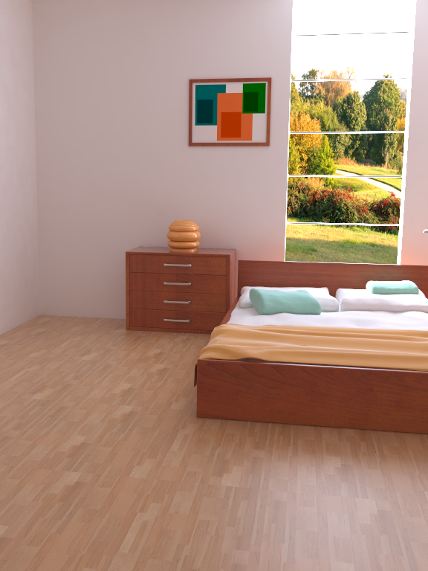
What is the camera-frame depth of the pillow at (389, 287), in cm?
469.2
